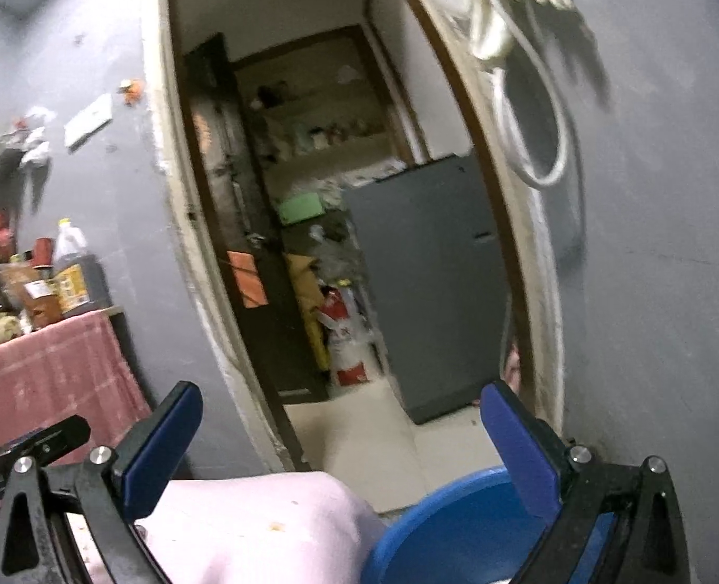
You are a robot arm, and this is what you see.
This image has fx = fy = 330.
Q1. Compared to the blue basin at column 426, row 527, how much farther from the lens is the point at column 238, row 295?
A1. around 45.5 centimetres

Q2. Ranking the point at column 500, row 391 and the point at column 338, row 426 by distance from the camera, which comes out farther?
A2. the point at column 338, row 426

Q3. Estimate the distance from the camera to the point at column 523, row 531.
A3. around 30.1 centimetres

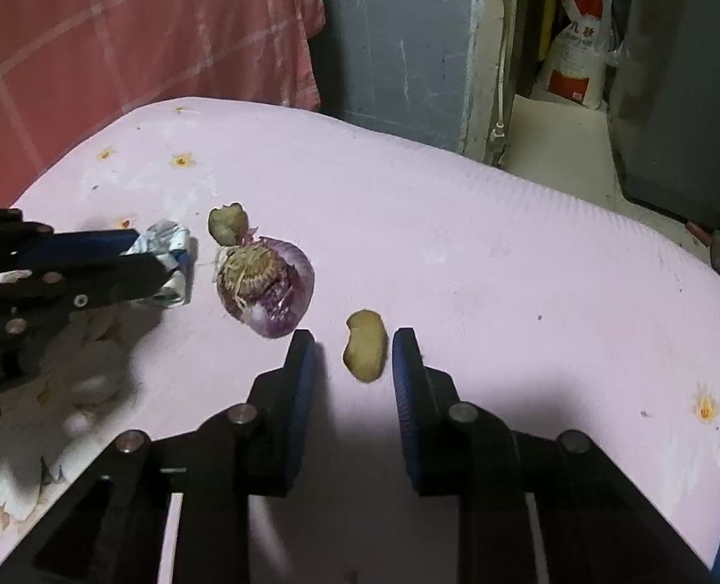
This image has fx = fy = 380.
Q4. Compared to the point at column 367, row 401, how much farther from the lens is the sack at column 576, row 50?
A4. around 82.3 centimetres

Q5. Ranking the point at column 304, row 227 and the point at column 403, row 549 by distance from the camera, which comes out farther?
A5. the point at column 304, row 227

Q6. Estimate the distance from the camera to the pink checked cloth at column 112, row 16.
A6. around 19.8 centimetres

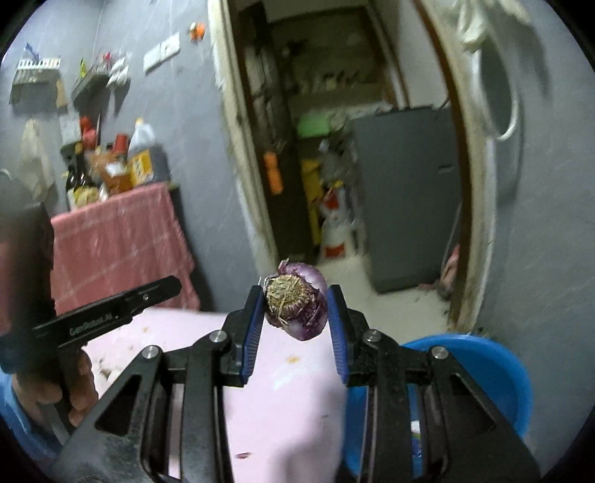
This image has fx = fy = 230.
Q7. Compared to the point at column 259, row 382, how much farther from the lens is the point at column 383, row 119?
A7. around 60.2 centimetres

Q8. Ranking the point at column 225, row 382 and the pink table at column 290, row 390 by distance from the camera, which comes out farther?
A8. the pink table at column 290, row 390

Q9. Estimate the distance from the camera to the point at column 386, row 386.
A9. around 5.0 centimetres

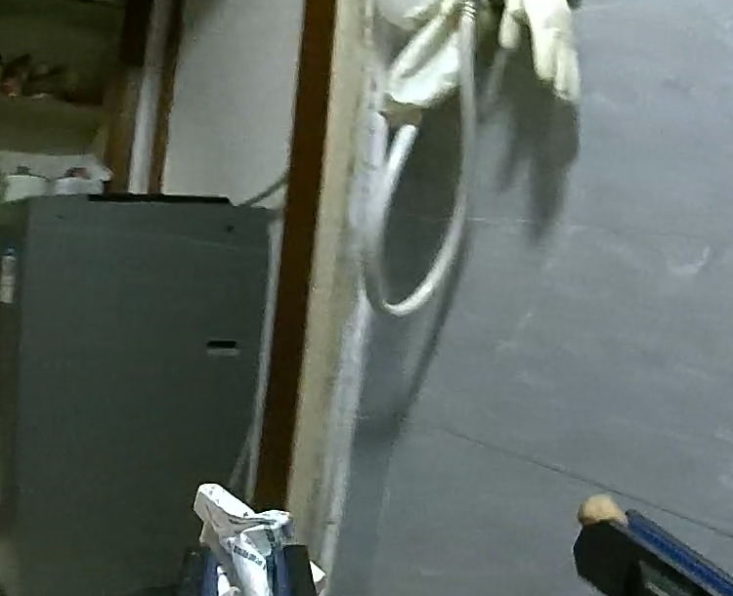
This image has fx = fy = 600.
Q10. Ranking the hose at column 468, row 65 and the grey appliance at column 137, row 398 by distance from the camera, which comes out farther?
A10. the grey appliance

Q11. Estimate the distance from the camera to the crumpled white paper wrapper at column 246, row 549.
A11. around 12.6 centimetres

